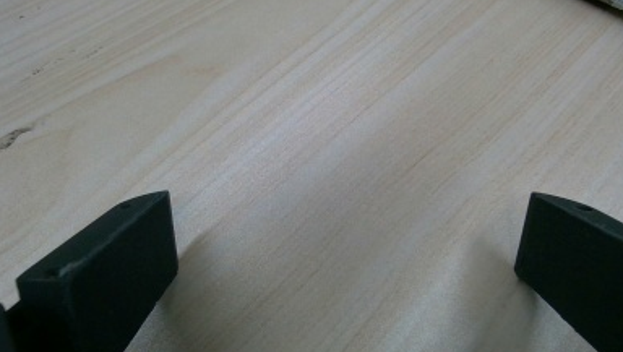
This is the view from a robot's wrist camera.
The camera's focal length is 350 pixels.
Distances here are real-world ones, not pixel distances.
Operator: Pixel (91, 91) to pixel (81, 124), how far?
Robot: 14 mm
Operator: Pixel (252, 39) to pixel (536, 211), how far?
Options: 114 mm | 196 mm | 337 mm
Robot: 114 mm
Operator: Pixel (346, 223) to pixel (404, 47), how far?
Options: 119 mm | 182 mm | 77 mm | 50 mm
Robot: 77 mm
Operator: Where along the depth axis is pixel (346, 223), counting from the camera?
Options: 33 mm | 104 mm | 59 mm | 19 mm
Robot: 104 mm
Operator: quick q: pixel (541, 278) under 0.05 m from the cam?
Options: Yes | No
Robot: No
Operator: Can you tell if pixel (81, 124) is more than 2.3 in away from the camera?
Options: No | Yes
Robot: Yes
